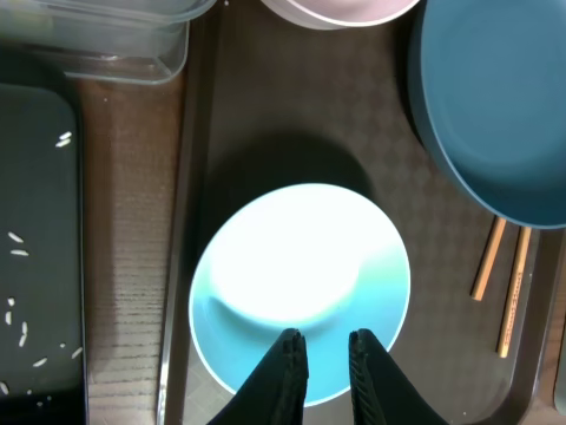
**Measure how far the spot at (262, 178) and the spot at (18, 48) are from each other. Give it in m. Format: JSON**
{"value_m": 0.127}

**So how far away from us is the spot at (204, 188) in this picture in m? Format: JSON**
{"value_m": 0.223}

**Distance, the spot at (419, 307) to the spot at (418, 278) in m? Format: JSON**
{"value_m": 0.023}

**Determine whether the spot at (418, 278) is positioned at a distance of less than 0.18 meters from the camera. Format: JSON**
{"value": false}

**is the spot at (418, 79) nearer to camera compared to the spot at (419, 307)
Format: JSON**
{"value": true}

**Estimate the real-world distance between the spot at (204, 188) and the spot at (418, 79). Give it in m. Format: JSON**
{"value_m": 0.136}

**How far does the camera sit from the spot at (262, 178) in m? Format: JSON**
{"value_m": 0.232}

